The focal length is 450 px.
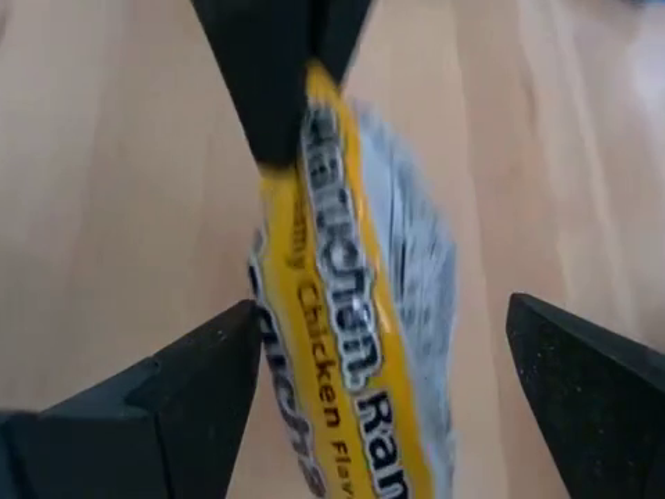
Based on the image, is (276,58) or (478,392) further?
(478,392)

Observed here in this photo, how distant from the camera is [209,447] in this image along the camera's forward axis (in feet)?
0.25

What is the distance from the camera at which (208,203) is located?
20.1 cm

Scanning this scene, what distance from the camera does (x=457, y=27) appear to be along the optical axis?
11.18 inches

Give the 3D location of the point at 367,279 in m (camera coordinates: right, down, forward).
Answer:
(0.007, 0.006, 0.091)

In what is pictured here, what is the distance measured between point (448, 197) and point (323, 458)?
0.17 m

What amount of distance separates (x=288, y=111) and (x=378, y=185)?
25mm

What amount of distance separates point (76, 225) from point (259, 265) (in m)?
0.12

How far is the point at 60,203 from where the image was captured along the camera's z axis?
0.603 feet

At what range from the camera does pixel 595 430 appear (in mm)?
75

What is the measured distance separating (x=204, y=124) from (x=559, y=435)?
0.19 meters

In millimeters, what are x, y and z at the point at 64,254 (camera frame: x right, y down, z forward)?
(-105, 2, 178)

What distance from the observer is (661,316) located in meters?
0.25

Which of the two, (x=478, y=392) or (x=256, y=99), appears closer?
(x=256, y=99)

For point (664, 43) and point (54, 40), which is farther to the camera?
point (664, 43)

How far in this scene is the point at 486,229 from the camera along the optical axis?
237 mm

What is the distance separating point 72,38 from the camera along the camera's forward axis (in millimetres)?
210
